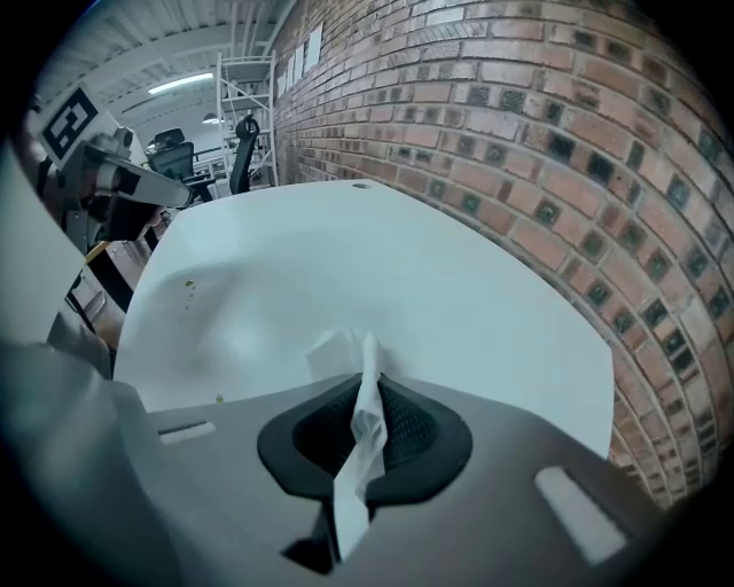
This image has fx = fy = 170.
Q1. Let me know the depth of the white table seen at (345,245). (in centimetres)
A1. I'd estimate 22.6 centimetres.

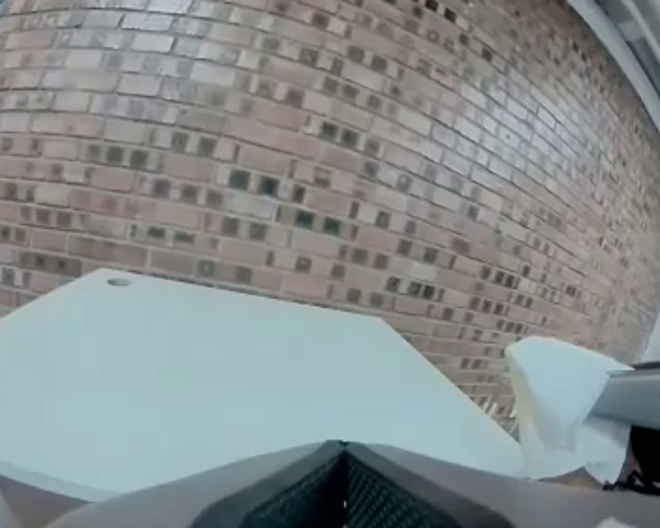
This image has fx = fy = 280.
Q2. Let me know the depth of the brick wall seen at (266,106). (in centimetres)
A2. I'd estimate 68.0 centimetres.

